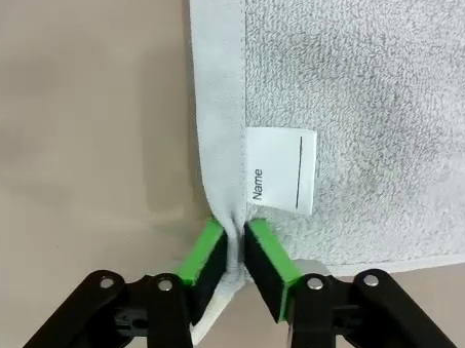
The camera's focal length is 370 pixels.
Question: How far should the jaws open to grab the white label?
Answer: About 0.026m, judging by the image.

